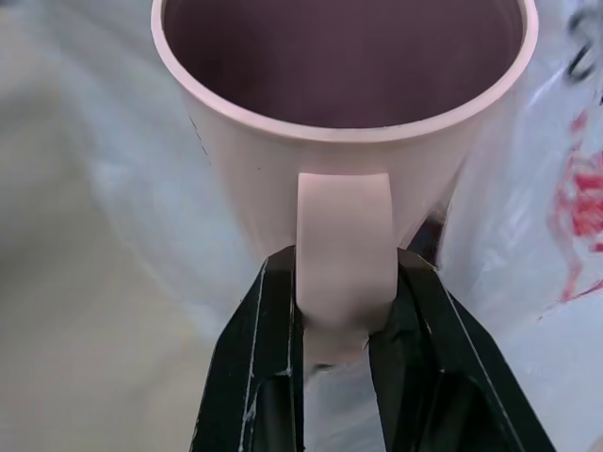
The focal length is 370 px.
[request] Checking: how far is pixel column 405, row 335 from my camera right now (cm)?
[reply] 6.3 cm
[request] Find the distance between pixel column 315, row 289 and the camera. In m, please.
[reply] 0.066 m
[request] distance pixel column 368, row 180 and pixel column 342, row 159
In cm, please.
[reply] 0.7 cm
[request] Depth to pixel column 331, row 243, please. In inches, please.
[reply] 2.6 in
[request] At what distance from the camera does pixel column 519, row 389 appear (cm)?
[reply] 6.1 cm
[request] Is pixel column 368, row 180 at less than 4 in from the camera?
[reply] yes
